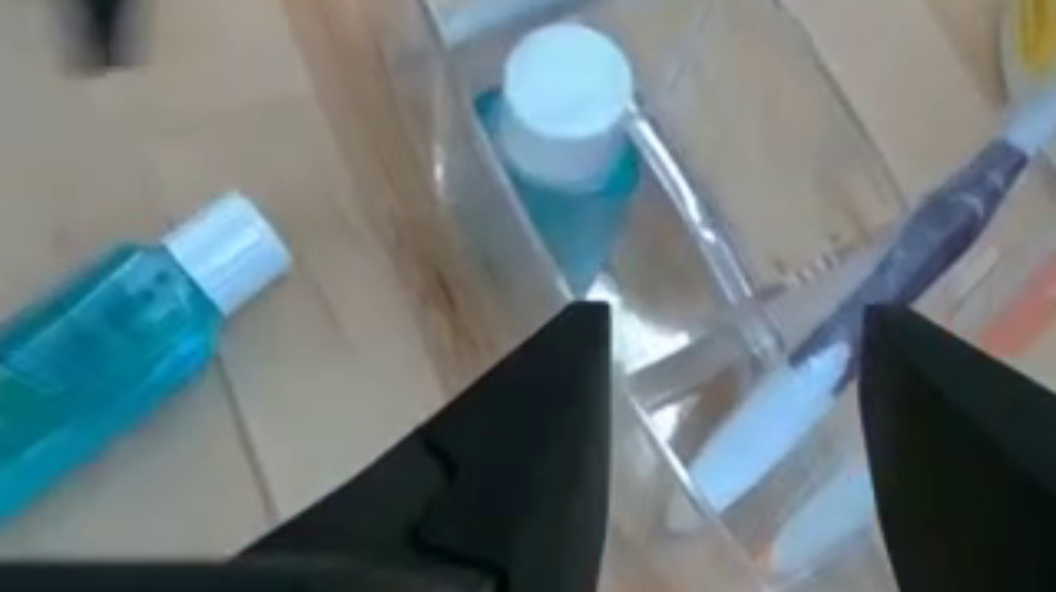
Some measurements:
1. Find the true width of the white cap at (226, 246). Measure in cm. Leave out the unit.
1.9
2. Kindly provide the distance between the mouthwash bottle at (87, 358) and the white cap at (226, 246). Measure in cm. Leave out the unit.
3.6
